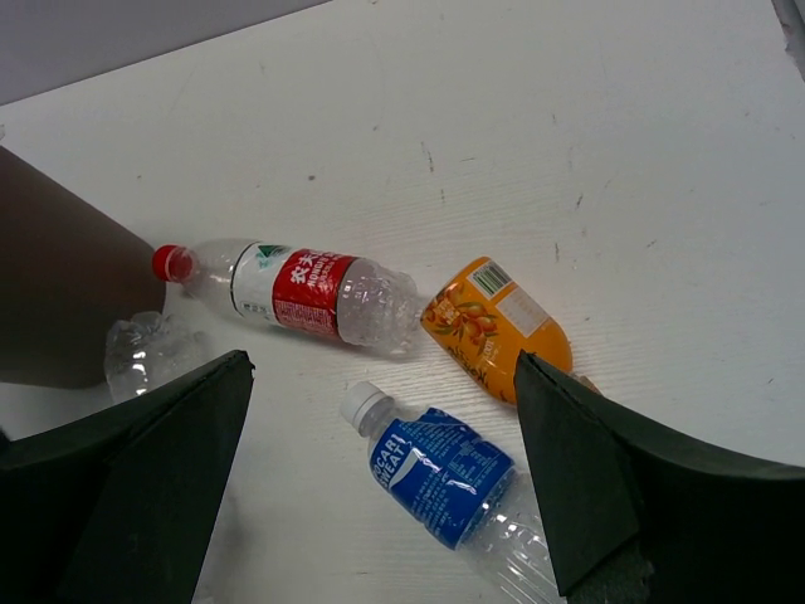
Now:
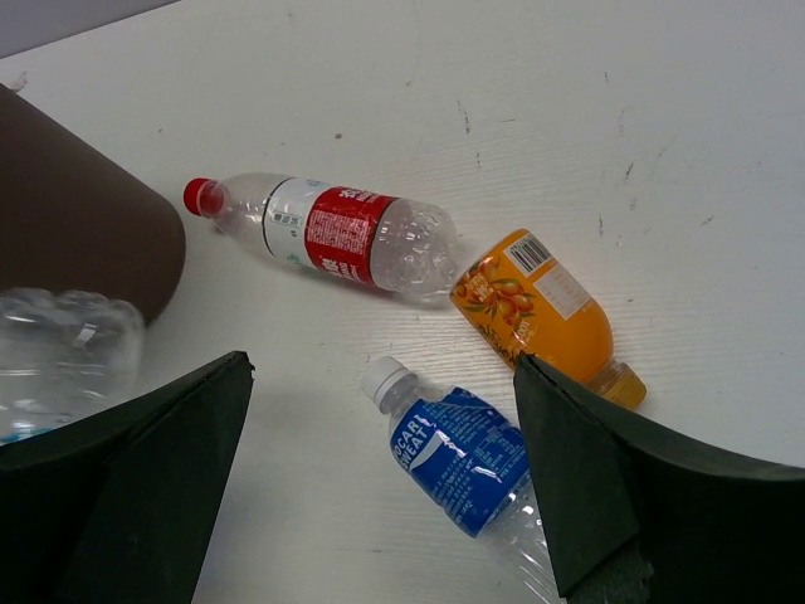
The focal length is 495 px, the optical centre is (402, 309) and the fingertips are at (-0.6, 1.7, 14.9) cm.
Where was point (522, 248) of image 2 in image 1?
[484, 274]
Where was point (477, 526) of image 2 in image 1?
[455, 537]
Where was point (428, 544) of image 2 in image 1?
[410, 562]
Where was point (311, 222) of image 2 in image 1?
[278, 283]
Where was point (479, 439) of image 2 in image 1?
[453, 453]
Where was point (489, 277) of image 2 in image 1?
[455, 302]
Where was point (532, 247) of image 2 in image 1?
[493, 272]
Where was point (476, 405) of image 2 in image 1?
[449, 423]
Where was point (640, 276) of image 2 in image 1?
[595, 296]
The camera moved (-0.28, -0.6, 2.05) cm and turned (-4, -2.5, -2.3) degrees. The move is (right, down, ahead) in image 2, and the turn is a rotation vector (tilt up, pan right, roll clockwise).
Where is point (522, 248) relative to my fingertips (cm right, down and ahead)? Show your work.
Match in image 1: (484, 274)
Lens distortion: small
Corrected for the turn = (484, 274) rotated by (4, 2.5, 2.3) degrees = (509, 242)
Shift in x = 509 - 522 = -13 px
Pixels from centre = 509 - 402 = 107 px
Depth = (focal length × move right - pixels from centre × move ahead) / shift = (495 × (-0.28) - 107 × 2.05) / (-13) = (-138.6 - 219.35) / (-13) = -357.95 / (-13) = 27.5 cm
Right of the camera = (x - centre x) × depth / focal length = (522 - 402) × 27.5 / 495 = 6.7 cm
Down from the camera = (y - centre y) × depth / focal length = (248 - 309) × 27.5 / 495 = -3.4 cm
From the fingertips = (right, down, depth) - fingertips = (6.7, -3.4, 27.5) - (-0.6, 1.7, 14.9) = (7.3, -5.1, 12.6) cm
Is that point where the fingertips would close? no
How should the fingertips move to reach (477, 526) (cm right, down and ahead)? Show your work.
Match in image 1: (455, 537)
Lens distortion: small
Corrected for the turn = (455, 537) rotated by (4, 2.5, 2.3) degrees = (467, 500)
Shift in y = 500 - 526 = -26 px
Pixels from centre = 500 - 309 = 191 px
Depth = (focal length × move down - pixels from centre × move ahead) / shift = (495 × (-0.6) - 191 × 2.05) / (-26) = (-297 - 391.55) / (-26) = -688.55 / (-26) = 26.5 cm
Right of the camera = (x - centre x) × depth / focal length = (477 - 402) × 26.5 / 495 = 4.0 cm
Down from the camera = (y - centre y) × depth / focal length = (526 - 309) × 26.5 / 495 = 11.6 cm
From the fingertips = (right, down, depth) - fingertips = (4.0, 11.6, 26.5) - (-0.6, 1.7, 14.9) = (4.6, 9.9, 11.6) cm
Is that point where the fingertips would close? no
